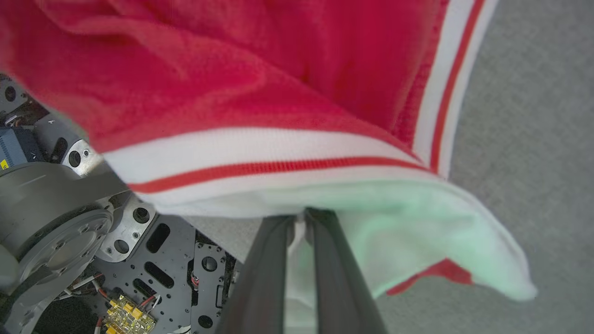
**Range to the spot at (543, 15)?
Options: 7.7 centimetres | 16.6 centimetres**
7.7 centimetres

